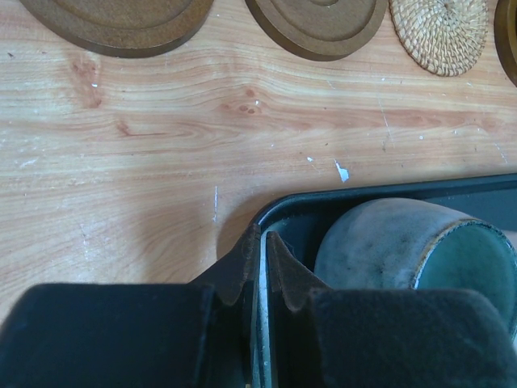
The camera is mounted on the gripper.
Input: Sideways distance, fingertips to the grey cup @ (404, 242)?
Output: 6.6cm right
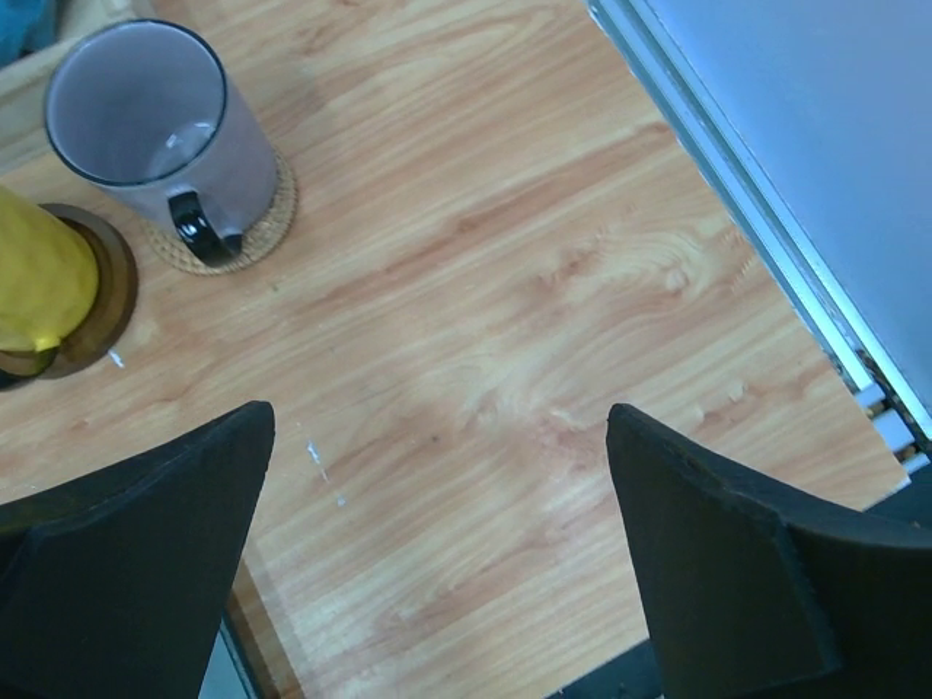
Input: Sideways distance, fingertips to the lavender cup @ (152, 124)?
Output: 17.5cm left
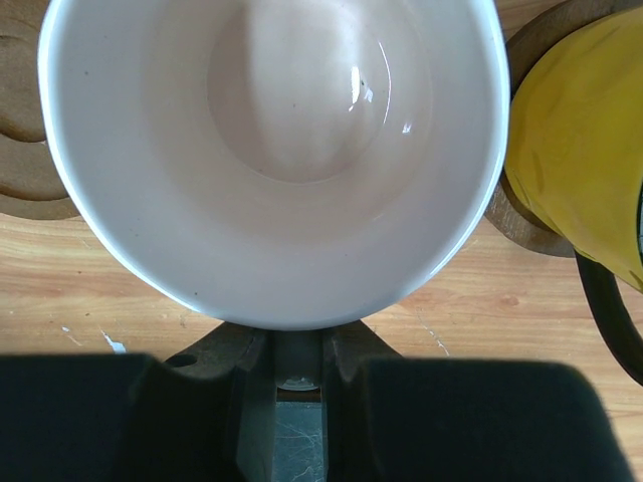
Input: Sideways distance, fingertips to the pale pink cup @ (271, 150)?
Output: 1.1cm left
